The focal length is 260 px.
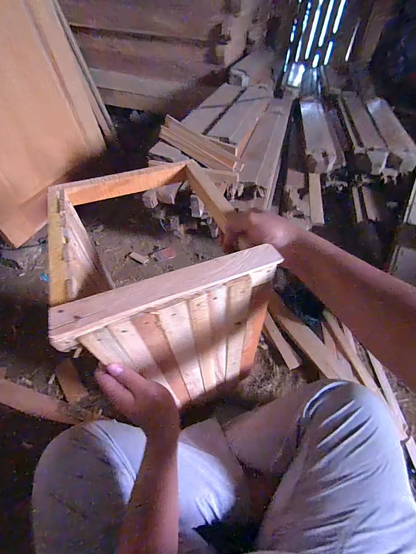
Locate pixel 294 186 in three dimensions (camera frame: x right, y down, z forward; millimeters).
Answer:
(347, -365, 1038)

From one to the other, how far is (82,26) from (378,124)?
1678 mm

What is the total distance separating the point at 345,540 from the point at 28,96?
155.9 centimetres

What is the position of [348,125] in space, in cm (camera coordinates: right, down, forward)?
(70.4, -75.8, 129.1)

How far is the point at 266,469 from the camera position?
49.7 centimetres

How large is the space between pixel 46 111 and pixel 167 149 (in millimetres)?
643

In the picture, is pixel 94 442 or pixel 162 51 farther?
pixel 162 51

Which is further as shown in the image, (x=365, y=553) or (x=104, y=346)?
(x=365, y=553)

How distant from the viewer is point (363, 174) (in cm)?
107.7

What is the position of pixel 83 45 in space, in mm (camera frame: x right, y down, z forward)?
(-722, -1341, 1494)

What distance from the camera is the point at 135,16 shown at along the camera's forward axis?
1.46 m

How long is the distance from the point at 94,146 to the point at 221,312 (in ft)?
4.29

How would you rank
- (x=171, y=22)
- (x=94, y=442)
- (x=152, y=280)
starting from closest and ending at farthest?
(x=152, y=280)
(x=94, y=442)
(x=171, y=22)

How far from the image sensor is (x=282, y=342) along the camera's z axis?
2.714 ft

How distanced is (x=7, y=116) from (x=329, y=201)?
136.4cm

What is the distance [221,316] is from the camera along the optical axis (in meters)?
0.39

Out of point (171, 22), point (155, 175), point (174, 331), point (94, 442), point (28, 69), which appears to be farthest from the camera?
point (171, 22)

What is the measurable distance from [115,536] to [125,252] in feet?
2.94

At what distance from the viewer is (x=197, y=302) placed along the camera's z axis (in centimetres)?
34.0

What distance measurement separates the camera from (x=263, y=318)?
852mm

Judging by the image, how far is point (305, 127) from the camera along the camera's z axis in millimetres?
1276

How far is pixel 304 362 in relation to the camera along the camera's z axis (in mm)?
784

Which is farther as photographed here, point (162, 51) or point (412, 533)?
point (162, 51)
